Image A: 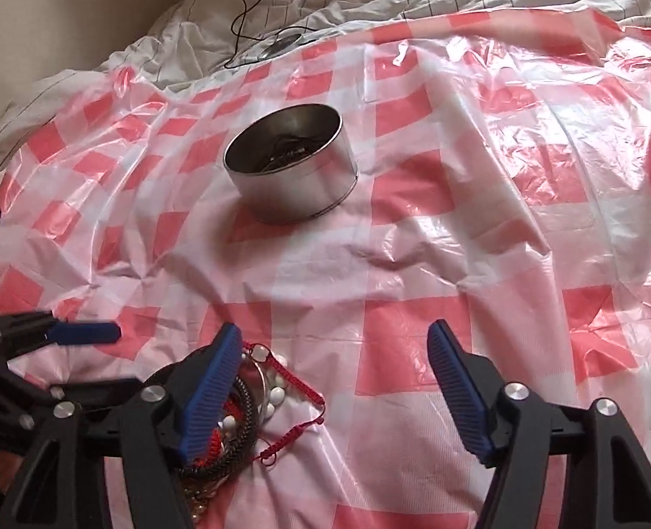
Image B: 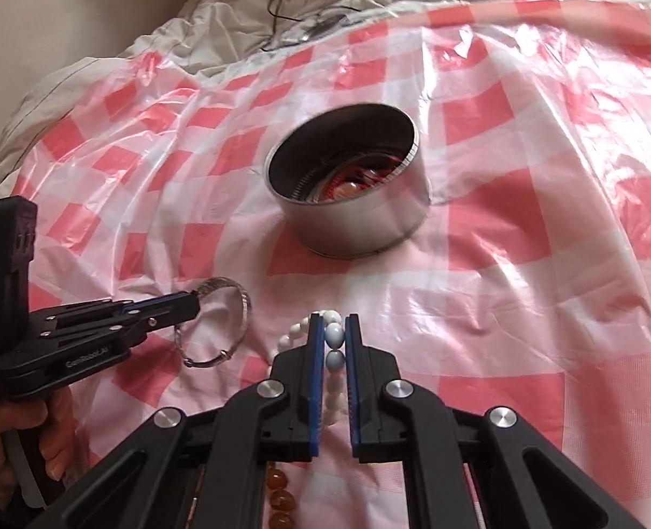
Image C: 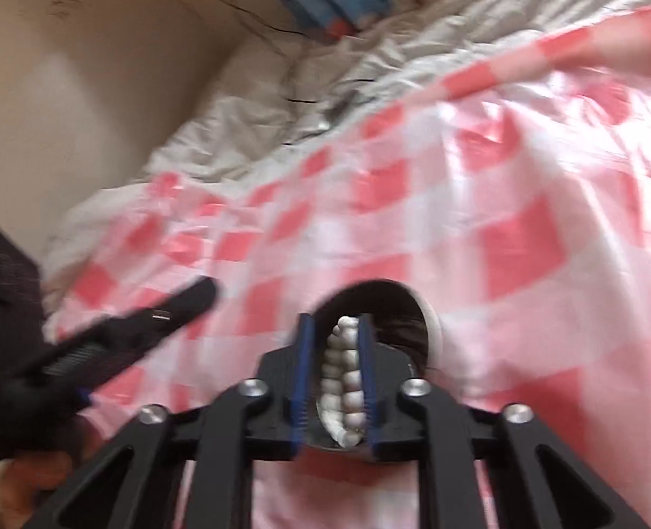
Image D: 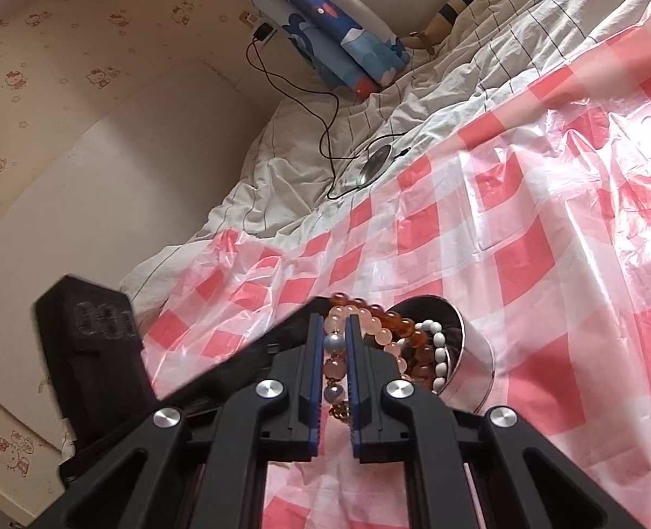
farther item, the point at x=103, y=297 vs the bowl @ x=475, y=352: The bowl @ x=475, y=352.
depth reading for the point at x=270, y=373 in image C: 9.0 cm.
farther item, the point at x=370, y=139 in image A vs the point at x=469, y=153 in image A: The point at x=370, y=139 in image A.
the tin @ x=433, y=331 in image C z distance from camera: 14.1 cm.
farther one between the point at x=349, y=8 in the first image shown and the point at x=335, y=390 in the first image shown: The point at x=349, y=8 in the first image shown.
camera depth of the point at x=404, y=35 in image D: 76.4 cm.
